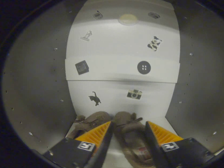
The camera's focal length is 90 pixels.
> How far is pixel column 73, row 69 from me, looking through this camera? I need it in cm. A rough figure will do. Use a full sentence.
Measured from the camera, pixel column 73, row 69 is 24 cm away.
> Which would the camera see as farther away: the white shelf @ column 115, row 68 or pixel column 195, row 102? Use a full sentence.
In terms of distance to the camera, between the white shelf @ column 115, row 68 and pixel column 195, row 102 the larger belongs to the white shelf @ column 115, row 68.
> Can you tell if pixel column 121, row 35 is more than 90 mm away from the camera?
yes
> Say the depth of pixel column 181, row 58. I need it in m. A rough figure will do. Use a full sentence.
In this image, the depth of pixel column 181, row 58 is roughly 0.19 m.
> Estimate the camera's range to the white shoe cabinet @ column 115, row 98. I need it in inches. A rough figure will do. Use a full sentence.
The distance between the lens and the white shoe cabinet @ column 115, row 98 is 10 in.
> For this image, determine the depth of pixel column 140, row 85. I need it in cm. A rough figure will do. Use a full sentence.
Along the camera's viewing axis, pixel column 140, row 85 is 24 cm out.
